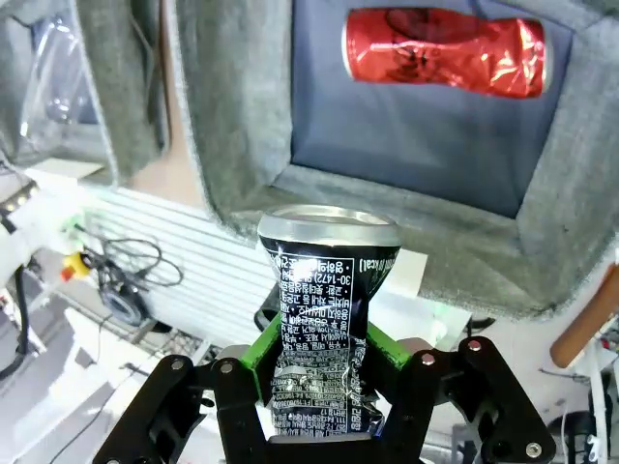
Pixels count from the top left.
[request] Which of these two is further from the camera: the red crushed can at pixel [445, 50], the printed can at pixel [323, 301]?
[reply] the red crushed can
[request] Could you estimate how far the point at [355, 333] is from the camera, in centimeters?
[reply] 11.5 cm
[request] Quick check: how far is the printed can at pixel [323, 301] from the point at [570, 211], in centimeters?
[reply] 21.5 cm
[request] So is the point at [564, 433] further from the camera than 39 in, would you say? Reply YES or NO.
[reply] YES
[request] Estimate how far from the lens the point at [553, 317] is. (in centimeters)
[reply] 20.1 cm
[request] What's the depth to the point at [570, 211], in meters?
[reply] 0.210 m
